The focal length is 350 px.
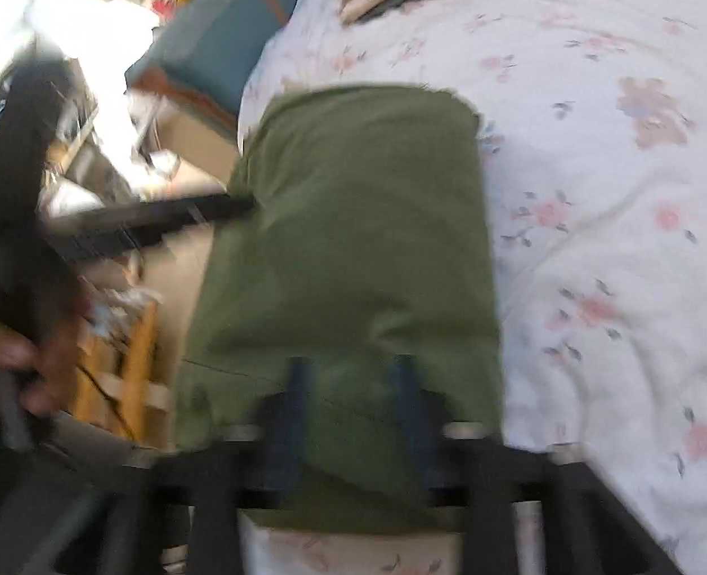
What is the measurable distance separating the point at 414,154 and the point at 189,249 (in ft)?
5.335

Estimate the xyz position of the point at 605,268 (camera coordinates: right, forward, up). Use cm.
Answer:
(12.7, 14.1, 0.9)

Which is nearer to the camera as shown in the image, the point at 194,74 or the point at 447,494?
the point at 447,494

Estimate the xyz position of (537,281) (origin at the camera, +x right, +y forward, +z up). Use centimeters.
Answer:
(9.6, 16.2, 0.2)

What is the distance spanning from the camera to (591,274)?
145mm

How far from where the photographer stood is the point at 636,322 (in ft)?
0.403

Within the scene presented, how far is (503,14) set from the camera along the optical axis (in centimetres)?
24.2

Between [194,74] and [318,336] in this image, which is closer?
[318,336]

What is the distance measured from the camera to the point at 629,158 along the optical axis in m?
0.144

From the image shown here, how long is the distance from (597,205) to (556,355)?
0.086 metres

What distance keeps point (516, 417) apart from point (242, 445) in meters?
0.129

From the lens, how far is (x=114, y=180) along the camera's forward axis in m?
2.012

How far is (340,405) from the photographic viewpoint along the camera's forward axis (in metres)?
0.129

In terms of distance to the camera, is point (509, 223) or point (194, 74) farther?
point (194, 74)

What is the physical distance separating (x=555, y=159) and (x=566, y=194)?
27mm

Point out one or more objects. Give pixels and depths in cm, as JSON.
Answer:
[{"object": "bedsheet", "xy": [647, 254], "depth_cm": 12.8}]

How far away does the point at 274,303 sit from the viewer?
0.155m

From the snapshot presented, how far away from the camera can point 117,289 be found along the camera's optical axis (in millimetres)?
1249
